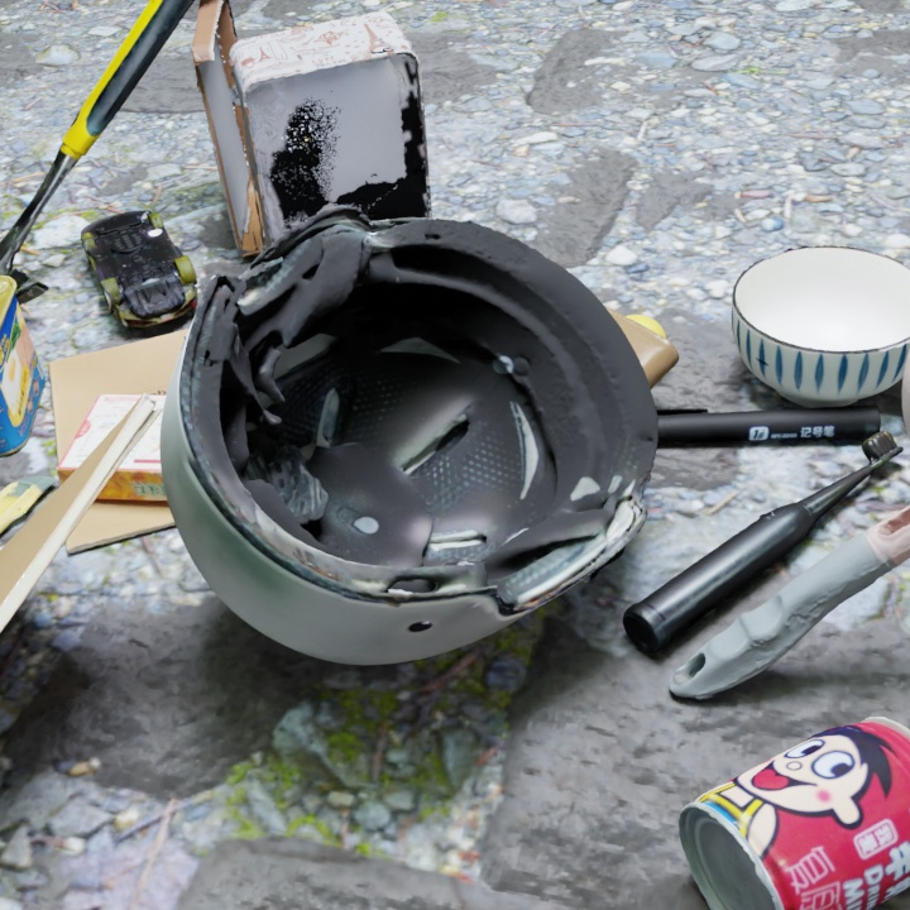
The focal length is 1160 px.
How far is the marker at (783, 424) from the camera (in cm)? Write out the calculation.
Edges: (657, 428), (880, 425)
True size parallel to the image plane ~ 13.5 cm
Size in pixels = sqrt((880 - 657)**2 + (428 - 425)**2) = 223 px
Distance = focal length * true size / size in pixels = 1160 * 13.5 / 223 = 70.2 cm
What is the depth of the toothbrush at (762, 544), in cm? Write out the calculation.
Edges: (630, 642), (893, 440)
True size parallel to the image plane ~ 17.9 cm
Size in pixels = sqrt((893 - 630)**2 + (642 - 440)**2) = 332 px
Distance = focal length * true size / size in pixels = 1160 * 17.9 / 332 = 62.5 cm
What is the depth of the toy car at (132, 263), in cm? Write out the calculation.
Edges: (118, 213), (167, 323)
True size parallel to the image plane ~ 9.4 cm
Size in pixels = sqrt((167 - 118)**2 + (323 - 213)**2) = 120 px
Distance = focal length * true size / size in pixels = 1160 * 9.4 / 120 = 90.9 cm
